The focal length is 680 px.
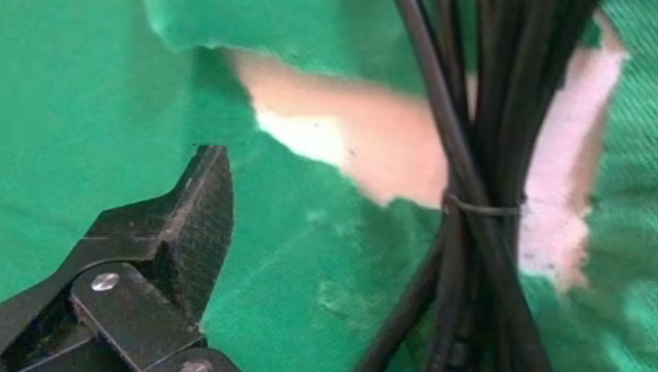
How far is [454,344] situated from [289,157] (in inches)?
3.11

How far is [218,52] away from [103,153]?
0.056 meters

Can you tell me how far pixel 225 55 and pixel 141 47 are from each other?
32mm

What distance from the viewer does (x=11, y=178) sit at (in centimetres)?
26.0

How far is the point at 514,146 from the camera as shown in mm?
163

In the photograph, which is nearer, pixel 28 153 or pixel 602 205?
pixel 602 205

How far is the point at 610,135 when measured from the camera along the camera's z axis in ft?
0.594

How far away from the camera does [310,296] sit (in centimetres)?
22.6

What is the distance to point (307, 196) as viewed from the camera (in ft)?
0.713

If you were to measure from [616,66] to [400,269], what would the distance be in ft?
0.290

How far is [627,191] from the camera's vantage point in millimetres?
183

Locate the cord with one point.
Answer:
(491,103)

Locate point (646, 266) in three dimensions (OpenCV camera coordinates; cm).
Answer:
(8.7, 2.2, 18.1)

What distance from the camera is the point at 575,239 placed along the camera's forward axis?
7.52 inches

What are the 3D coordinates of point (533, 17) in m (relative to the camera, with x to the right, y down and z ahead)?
(0.047, -0.038, 0.149)

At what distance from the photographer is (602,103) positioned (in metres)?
0.180
